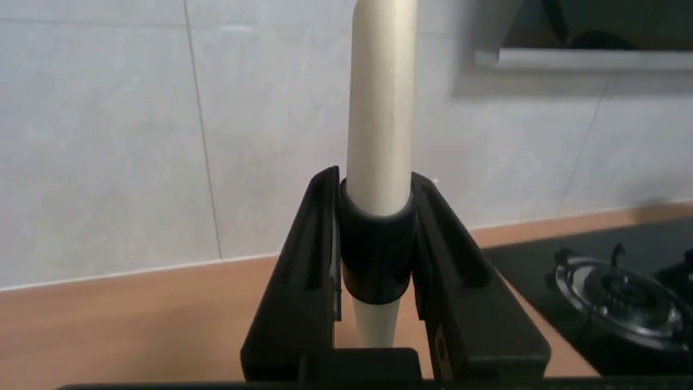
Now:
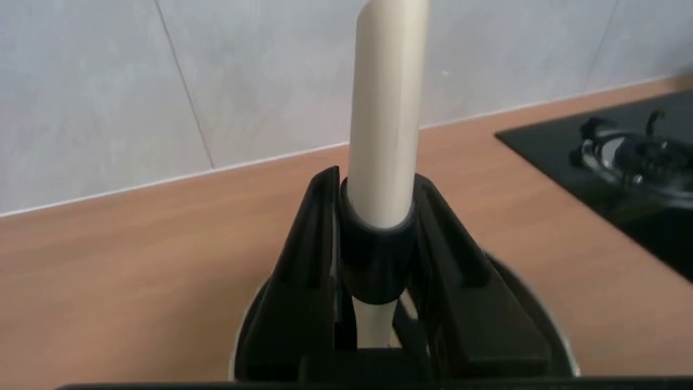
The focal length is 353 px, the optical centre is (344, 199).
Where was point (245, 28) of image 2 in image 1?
[270, 146]
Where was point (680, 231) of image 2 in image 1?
[642, 367]
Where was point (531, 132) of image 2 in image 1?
[511, 251]
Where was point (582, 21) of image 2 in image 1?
[555, 158]
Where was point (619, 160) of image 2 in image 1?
[588, 290]
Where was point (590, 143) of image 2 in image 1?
[563, 269]
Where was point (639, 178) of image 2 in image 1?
[605, 309]
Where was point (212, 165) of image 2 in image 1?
[220, 255]
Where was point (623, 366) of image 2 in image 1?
out of view
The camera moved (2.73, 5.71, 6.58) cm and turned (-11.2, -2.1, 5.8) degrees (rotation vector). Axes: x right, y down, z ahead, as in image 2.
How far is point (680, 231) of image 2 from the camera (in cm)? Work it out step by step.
Match in image 1: (642, 367)
Lens distortion: too large to triangulate
Depth ≈ 46.6 cm
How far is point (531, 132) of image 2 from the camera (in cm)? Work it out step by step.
Match in image 1: (511, 251)
Lens distortion: small
With the camera's turn undone = (511, 251) rotated by (11.2, 2.1, -5.8) degrees = (527, 164)
Parallax in y = 164 - 132 = 32 px
Pixels from centre = 164 - 199 = -35 px
Depth = (focal length × move down - pixels from centre × move ahead) / parallax = (353 × 5.71 - (-35) × 6.58) / 32 = (2015.63 - (-230.3)) / 32 = 2245.93 / 32 = 70.2 cm
